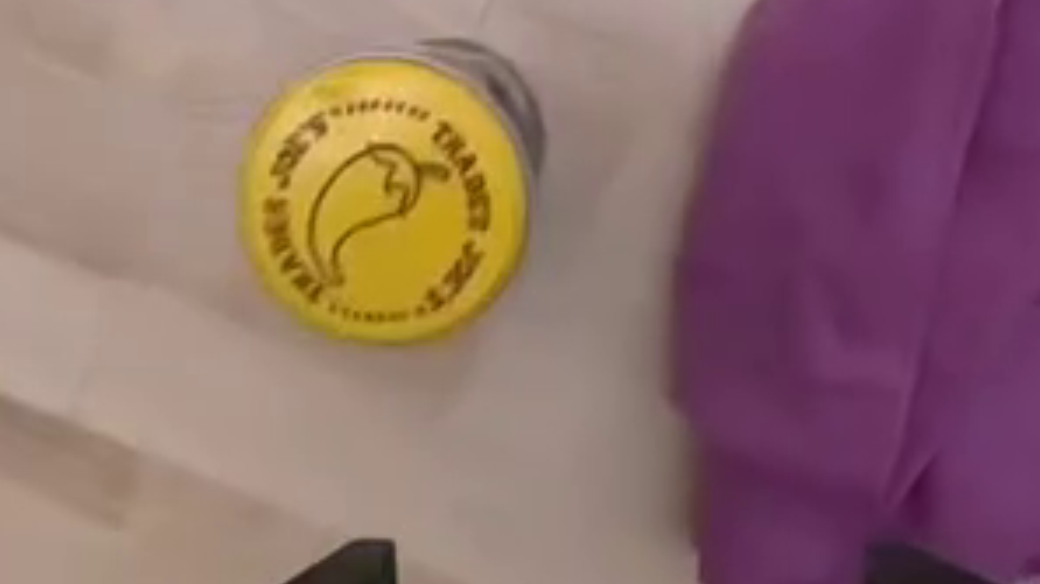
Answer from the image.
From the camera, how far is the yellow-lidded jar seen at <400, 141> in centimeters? 18.4 centimeters
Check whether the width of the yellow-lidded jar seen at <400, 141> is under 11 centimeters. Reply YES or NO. YES
